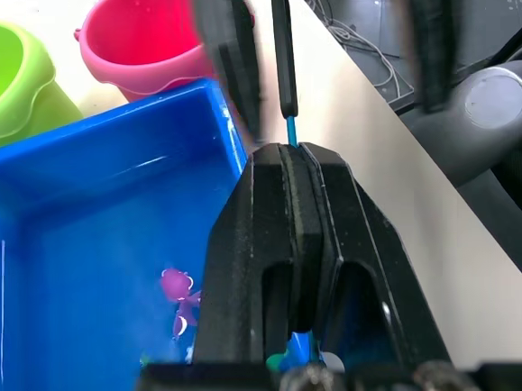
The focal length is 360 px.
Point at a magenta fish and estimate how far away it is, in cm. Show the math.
Location: (176, 282)
Opposite edges: (175, 269), (190, 325)
Size in the image = √((190 − 175)² + (325 − 269)²) = 58 px
True size ≈ 3.6 cm
Distance = focal length × true size / size in the image = 360 × 3.6 / 58 = 22.3 cm
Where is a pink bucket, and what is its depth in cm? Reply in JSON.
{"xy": [123, 34], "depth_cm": 26.7}
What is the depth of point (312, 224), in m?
0.061
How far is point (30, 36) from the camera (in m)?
0.247
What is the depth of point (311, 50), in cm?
34.6
